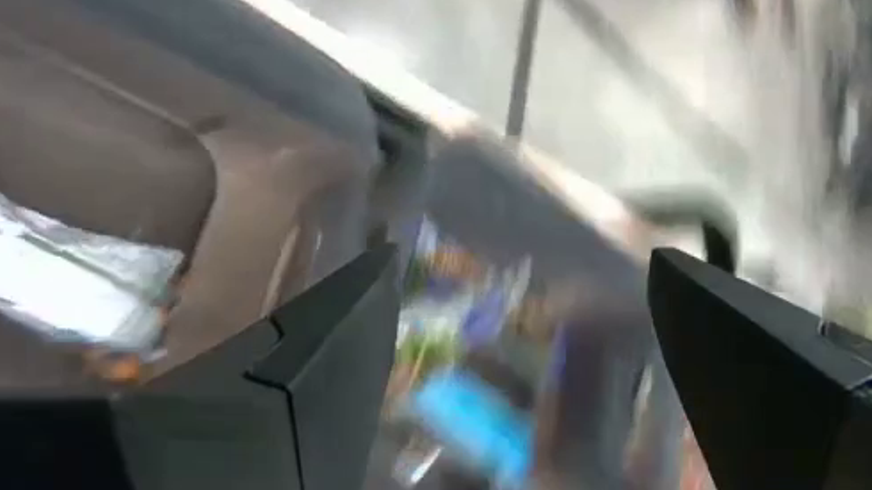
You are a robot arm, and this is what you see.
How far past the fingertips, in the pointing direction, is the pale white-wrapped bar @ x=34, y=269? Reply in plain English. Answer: The approach depth from the fingertips to the pale white-wrapped bar @ x=34, y=269 is about 5.8 centimetres.
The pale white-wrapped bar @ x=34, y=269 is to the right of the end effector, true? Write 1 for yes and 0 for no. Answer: 0
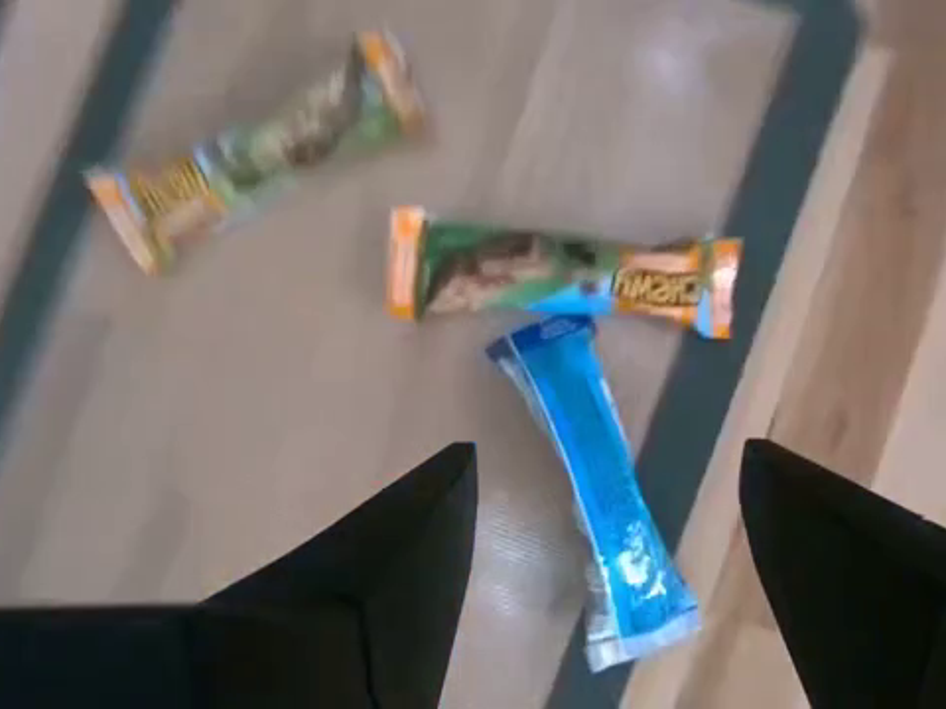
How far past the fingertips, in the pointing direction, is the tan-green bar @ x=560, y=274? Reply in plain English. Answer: The approach depth from the fingertips to the tan-green bar @ x=560, y=274 is about 13.9 centimetres.
